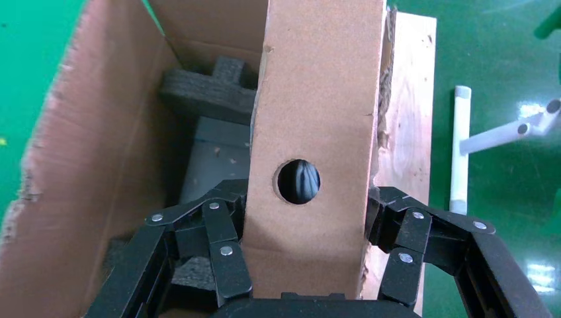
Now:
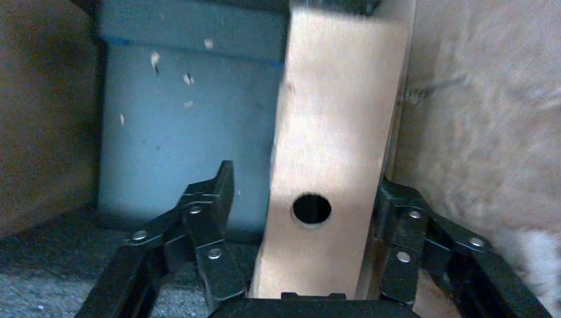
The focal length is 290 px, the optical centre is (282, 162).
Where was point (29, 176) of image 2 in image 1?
[153, 208]
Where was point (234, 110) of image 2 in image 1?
hidden
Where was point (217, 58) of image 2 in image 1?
hidden
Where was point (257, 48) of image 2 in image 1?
hidden
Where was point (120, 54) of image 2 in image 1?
[208, 150]
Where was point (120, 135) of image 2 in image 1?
[200, 191]
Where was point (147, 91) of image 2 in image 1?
[218, 168]
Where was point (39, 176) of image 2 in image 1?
[156, 209]
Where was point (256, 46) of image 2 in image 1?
hidden
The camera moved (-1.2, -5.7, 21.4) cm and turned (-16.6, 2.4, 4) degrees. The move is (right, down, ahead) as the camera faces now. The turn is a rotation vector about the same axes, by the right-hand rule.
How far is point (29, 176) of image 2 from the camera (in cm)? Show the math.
Match in image 1: (153, 208)
Lens distortion: small
Corrected for the turn = (153, 208) rotated by (16.6, -2.4, -4) degrees = (140, 133)
Shift in x = 140 − 29 = 111 px
Pixels from centre = 140 − 282 = -142 px
Depth = (focal length × move right − pixels from centre × move ahead) ÷ shift = (290 × (-1.2) − (-142) × 21.4) ÷ 111 = (-348 − (-3038.8)) ÷ 111 = 2690.8 ÷ 111 = 24.2 cm
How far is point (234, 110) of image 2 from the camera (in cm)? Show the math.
Match in image 1: hidden, so can't triangulate
Estimated depth ≈ 26.5 cm
